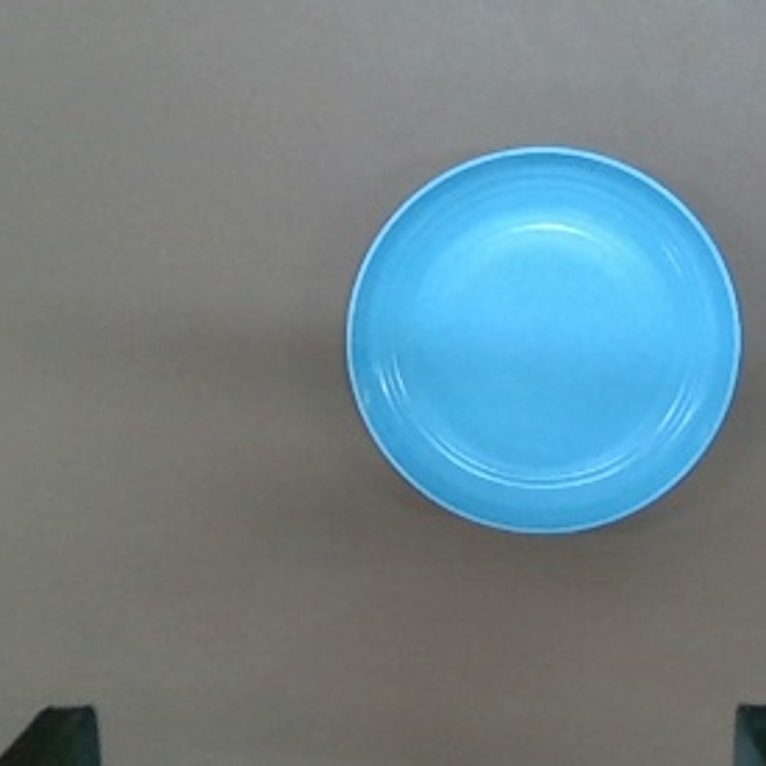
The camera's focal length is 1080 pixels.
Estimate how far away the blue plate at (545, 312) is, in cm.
54.4
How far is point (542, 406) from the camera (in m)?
0.567
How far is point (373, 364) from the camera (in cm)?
55.1
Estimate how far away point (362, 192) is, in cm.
55.5
